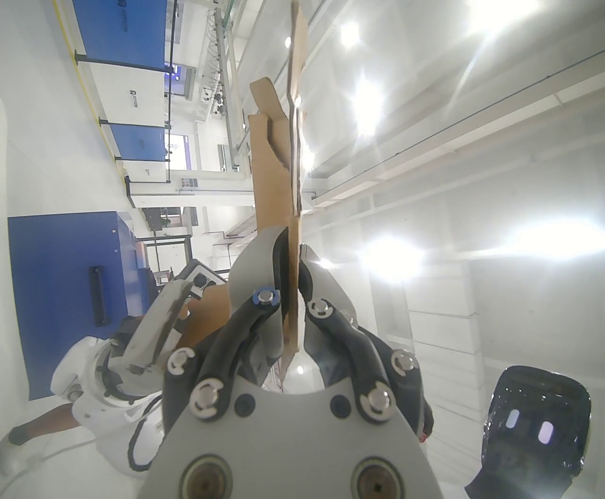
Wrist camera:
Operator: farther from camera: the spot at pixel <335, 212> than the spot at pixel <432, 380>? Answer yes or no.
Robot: Yes.
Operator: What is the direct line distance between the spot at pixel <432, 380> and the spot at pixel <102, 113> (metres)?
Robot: 7.22
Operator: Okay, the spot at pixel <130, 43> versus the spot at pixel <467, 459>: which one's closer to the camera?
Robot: spot at pixel <130, 43>
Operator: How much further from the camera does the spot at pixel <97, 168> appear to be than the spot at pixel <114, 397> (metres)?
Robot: 3.15
